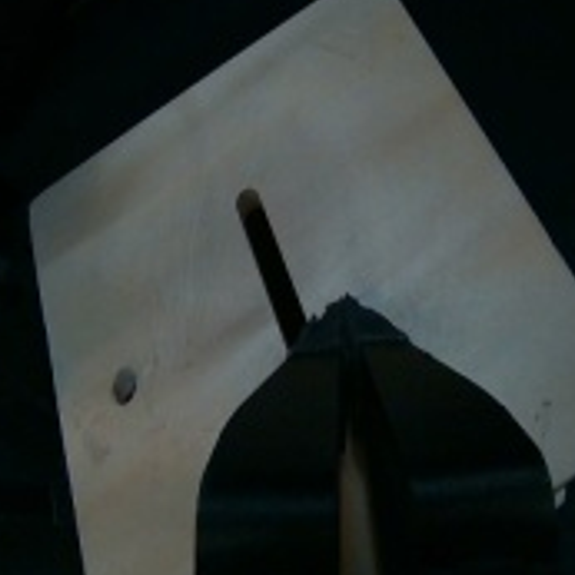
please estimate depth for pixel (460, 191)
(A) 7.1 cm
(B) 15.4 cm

(B)

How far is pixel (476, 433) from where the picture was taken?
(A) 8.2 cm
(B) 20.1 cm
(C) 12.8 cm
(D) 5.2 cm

(A)

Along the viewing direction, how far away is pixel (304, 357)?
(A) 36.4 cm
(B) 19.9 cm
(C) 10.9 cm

(C)

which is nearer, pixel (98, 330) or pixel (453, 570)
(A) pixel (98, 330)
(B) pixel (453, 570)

(B)

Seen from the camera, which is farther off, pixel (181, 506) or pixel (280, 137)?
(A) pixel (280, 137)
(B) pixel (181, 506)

(A)

